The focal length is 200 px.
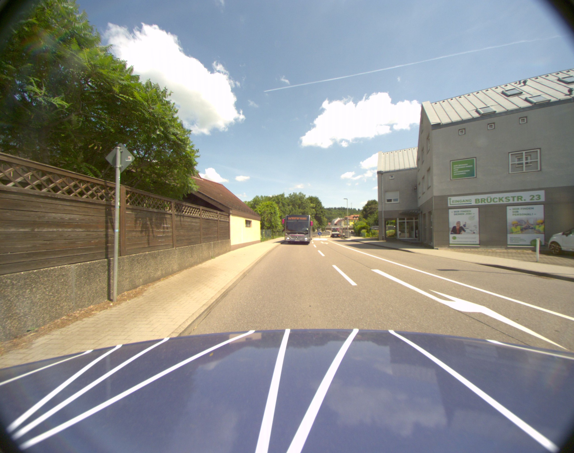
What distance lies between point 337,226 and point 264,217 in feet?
127

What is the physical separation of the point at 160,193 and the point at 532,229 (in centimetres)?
1945

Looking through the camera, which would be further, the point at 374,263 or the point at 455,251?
the point at 455,251

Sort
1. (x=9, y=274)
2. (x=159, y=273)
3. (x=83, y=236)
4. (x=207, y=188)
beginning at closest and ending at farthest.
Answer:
(x=9, y=274) < (x=83, y=236) < (x=159, y=273) < (x=207, y=188)

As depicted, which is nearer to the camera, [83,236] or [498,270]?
[83,236]

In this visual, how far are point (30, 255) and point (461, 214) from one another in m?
18.2

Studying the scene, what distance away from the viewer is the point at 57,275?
3.16 m

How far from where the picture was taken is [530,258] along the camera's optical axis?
10.2 metres

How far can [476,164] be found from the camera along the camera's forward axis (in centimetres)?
1283

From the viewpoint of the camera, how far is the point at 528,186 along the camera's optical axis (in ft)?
38.6

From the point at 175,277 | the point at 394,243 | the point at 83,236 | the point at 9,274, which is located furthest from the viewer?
the point at 394,243

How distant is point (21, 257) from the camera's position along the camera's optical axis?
274 cm

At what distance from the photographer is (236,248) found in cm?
1321

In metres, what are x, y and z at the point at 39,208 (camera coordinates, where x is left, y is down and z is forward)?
(3.60, -0.30, 2.92)

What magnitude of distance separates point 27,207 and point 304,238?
18.3m

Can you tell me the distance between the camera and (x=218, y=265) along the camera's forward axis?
8.30 m

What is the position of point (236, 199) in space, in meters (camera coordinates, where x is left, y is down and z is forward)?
(5.42, -3.06, 21.08)

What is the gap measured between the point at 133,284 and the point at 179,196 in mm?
3875

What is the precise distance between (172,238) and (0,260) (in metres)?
3.74

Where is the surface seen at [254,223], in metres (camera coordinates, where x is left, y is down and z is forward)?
(3.01, -0.51, 17.91)

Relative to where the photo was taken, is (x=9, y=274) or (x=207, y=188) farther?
(x=207, y=188)

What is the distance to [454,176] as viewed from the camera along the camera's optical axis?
1334 cm

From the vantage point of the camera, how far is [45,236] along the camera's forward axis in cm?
302
